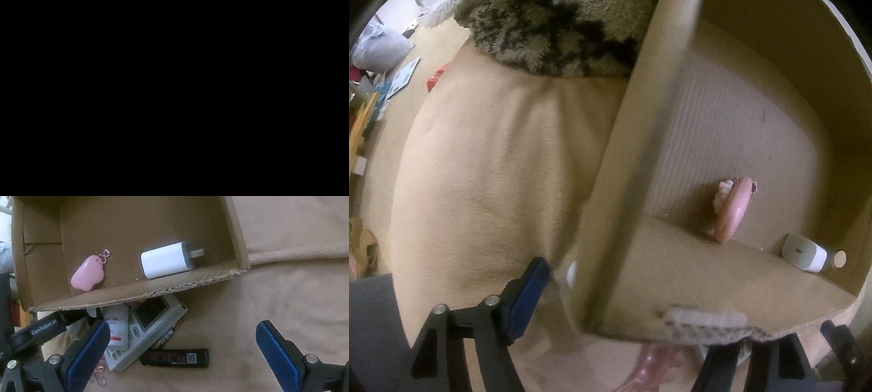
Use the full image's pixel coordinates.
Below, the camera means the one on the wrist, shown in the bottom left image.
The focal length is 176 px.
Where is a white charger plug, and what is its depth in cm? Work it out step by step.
Location: (167, 260)
Edge pixels: (142, 267), (204, 251)
Apparent size = sqrt((204 - 142)^2 + (267 - 251)^2) = 64 px
True size ≈ 5.9 cm
Distance = focal length * true size / apparent size = 176 * 5.9 / 64 = 16.2 cm
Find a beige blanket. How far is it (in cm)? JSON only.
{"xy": [314, 260], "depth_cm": 13.4}
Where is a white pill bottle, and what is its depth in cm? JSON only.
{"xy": [117, 328], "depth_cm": 15.6}
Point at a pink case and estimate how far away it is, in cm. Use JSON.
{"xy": [87, 274], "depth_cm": 20.7}
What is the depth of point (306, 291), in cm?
13.3
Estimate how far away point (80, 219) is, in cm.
23.2
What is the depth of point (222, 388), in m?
0.143
